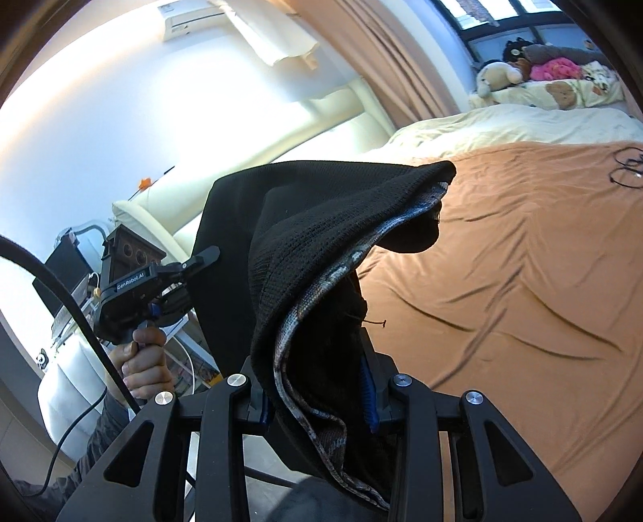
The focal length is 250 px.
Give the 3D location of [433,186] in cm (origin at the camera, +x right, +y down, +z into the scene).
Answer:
(4.1, -3.1, 8.0)

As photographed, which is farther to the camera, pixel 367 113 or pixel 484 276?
pixel 367 113

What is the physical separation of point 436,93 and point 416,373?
1.624 metres

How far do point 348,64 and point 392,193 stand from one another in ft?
6.648

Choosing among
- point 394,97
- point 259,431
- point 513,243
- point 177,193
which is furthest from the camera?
point 394,97

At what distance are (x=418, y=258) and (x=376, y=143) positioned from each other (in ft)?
4.156

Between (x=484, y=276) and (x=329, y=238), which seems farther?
(x=484, y=276)

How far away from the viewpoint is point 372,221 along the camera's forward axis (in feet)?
0.235

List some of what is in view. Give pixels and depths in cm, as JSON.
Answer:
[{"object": "cream blanket", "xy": [502, 125], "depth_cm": 71.7}]

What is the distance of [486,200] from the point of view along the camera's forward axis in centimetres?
56.0

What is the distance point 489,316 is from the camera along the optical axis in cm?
34.3

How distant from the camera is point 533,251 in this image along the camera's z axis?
357mm

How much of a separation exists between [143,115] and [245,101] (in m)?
0.658

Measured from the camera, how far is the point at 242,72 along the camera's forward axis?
1.244 metres

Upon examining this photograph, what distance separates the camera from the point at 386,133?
61.92 inches

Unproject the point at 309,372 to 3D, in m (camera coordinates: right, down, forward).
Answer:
(-0.002, 0.033, 0.087)

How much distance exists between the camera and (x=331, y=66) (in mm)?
1436

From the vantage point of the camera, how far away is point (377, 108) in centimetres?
151.2
